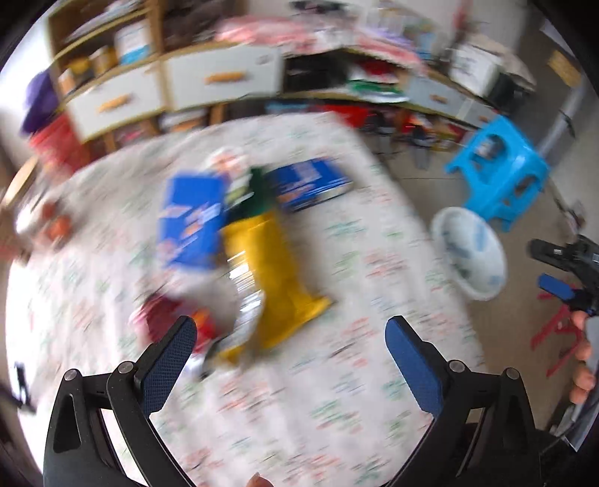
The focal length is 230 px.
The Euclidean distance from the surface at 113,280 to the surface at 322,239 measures 11 in.
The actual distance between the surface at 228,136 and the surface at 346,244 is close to 11 in.
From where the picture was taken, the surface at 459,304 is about 10 in away.
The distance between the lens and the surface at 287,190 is 11 in.
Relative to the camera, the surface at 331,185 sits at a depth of 12 in.
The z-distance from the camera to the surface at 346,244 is 11 in.
